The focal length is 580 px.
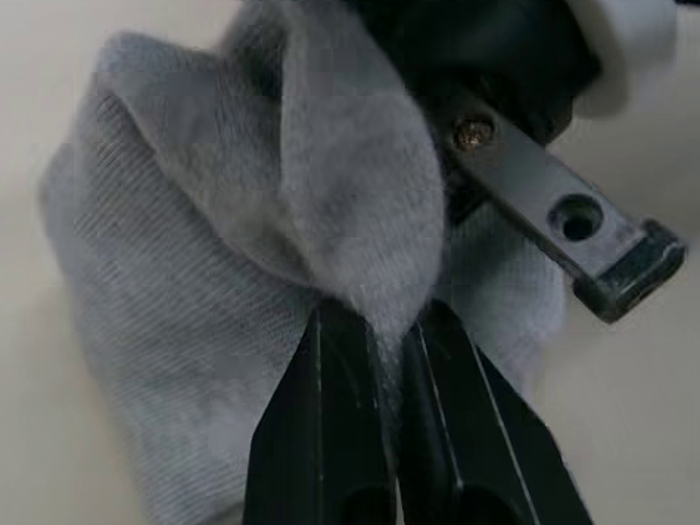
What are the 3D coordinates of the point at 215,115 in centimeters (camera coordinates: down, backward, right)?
(-2.4, -9.2, -2.2)

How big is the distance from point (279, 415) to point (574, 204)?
0.06 m

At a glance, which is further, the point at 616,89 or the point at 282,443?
the point at 616,89

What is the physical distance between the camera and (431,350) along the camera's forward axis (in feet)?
0.24

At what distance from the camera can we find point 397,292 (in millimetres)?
80

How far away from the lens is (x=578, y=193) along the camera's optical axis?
0.311ft

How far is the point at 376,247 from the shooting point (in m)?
0.08

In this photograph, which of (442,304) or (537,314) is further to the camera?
(537,314)

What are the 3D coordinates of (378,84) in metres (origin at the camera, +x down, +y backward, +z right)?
(-0.027, -0.088, 0.004)

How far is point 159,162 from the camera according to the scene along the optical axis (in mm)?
96

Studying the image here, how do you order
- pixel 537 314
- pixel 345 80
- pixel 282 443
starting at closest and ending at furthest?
pixel 282 443 → pixel 345 80 → pixel 537 314

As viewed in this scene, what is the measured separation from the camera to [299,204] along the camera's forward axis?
0.09 metres

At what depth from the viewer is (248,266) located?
3.91 inches

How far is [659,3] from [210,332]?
92 mm

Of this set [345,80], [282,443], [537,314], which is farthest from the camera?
[537,314]

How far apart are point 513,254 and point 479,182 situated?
0.089 ft

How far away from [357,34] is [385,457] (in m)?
0.06

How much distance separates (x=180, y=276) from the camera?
100 millimetres

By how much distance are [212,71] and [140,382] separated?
0.06m

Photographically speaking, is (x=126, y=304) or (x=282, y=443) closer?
(x=282, y=443)

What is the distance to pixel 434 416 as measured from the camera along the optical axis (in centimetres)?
6.8

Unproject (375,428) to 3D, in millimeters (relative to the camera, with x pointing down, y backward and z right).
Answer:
(18, -64, 3)
